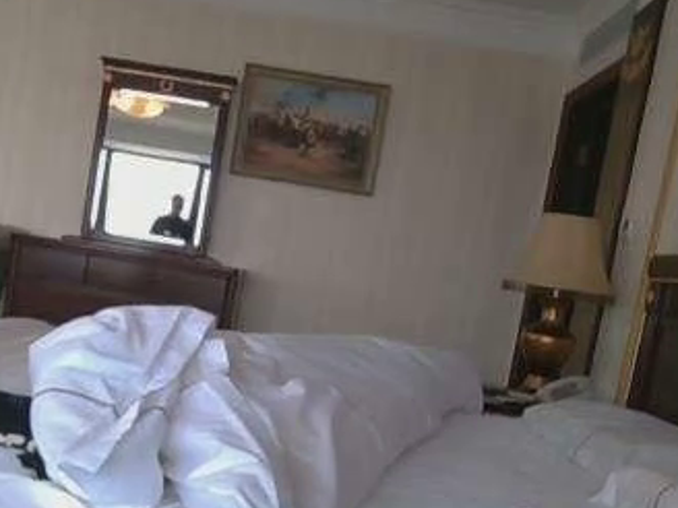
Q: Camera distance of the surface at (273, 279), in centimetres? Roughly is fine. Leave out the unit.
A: 437
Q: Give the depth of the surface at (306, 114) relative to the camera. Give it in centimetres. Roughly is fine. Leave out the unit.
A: 438
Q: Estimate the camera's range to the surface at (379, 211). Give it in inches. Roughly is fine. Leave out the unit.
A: 173
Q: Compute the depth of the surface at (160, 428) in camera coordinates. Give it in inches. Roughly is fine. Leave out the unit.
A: 38
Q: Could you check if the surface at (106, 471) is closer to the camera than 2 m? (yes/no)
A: yes
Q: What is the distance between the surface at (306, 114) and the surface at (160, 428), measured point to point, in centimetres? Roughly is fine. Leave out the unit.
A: 355
